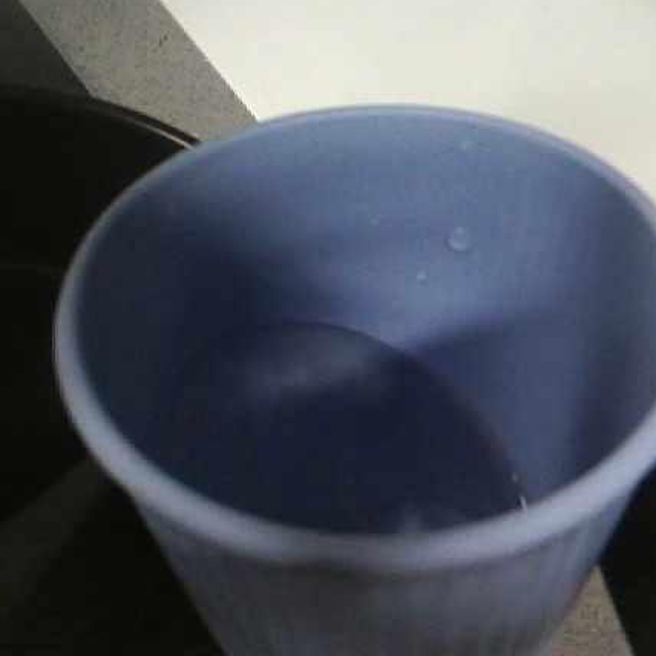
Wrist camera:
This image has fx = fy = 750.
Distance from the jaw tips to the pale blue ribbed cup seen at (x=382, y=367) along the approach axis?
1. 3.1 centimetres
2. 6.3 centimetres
1
